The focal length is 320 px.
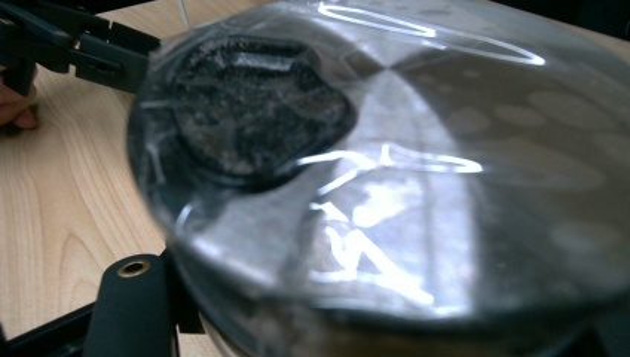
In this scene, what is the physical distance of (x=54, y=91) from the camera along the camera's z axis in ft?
0.959

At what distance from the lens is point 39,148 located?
241 millimetres

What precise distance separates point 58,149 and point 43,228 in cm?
7.6

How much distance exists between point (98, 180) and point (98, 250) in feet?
0.194

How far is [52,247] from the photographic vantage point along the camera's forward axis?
0.184 metres

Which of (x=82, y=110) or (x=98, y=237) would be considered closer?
(x=98, y=237)

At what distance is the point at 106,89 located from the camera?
0.966 feet

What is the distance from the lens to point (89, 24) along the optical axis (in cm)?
24.9

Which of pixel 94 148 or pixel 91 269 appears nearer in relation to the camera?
pixel 91 269

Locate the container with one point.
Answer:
(415, 194)

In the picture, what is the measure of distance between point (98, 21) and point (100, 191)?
142mm

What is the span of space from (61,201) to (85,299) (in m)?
0.080

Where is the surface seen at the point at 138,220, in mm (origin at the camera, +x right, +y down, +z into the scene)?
(-107, 26, 196)

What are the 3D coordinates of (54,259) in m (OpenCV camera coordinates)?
(-0.145, 0.045, 0.179)

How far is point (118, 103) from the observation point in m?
0.280

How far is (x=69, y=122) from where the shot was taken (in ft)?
0.860

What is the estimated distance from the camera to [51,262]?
0.581ft
